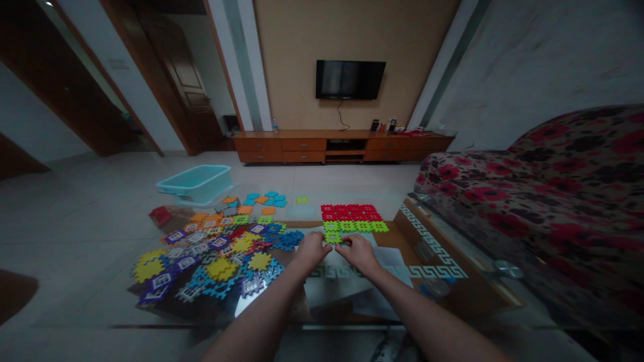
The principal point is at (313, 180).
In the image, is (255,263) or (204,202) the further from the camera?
(204,202)

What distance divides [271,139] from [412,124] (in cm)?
190.3

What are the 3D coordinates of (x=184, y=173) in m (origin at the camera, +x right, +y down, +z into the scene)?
(-0.564, -0.039, 0.679)

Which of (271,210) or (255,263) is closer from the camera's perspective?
(255,263)

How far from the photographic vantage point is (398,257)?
737mm

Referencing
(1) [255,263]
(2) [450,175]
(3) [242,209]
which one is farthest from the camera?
(2) [450,175]

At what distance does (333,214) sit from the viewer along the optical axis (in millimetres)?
603

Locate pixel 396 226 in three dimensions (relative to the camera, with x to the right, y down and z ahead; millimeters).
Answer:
(498, 365, 933)

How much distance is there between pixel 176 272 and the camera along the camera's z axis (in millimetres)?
402

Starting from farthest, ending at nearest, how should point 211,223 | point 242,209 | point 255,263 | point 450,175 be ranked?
1. point 450,175
2. point 242,209
3. point 211,223
4. point 255,263

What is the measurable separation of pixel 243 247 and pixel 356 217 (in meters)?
0.399

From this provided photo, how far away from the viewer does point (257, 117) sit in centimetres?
189.2

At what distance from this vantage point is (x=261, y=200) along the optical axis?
68.5 centimetres

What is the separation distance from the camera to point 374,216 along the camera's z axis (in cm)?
59.2

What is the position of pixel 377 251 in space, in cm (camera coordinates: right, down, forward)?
(31.3, 45.7, 75.9)

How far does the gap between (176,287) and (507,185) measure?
152.8 centimetres

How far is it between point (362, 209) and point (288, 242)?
1.081 ft

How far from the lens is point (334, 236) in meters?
0.498

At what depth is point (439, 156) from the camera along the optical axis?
41.43 inches

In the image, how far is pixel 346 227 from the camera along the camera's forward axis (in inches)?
21.19

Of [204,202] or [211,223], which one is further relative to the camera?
[204,202]

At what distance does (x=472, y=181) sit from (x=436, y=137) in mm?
1270

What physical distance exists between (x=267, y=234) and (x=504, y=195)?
1.139 meters
